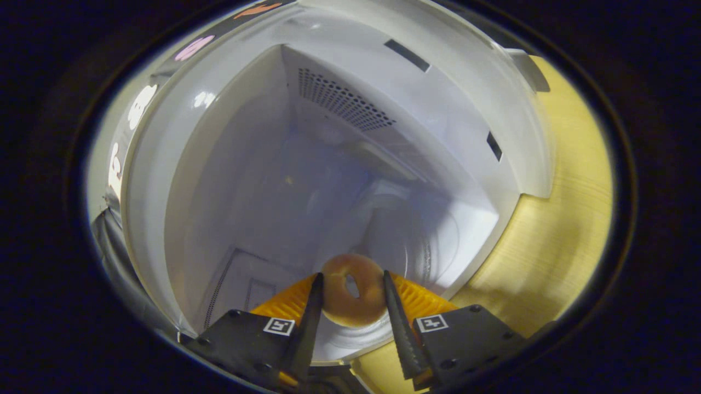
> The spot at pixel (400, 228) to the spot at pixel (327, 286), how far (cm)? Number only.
10.6
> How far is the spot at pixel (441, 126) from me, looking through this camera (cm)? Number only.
7.5
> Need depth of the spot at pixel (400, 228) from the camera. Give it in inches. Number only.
7.3
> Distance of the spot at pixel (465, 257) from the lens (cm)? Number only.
10.9
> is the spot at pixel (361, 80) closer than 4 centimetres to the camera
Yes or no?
no
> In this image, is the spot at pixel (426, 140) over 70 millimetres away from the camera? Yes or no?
yes
